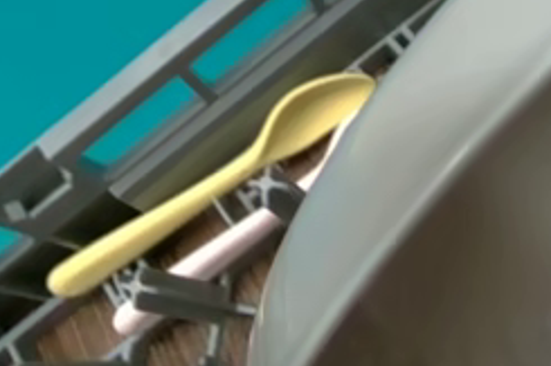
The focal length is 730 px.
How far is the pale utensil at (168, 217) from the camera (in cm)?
30.1
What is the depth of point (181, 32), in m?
0.24
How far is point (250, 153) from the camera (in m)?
0.29
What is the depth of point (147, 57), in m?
0.24
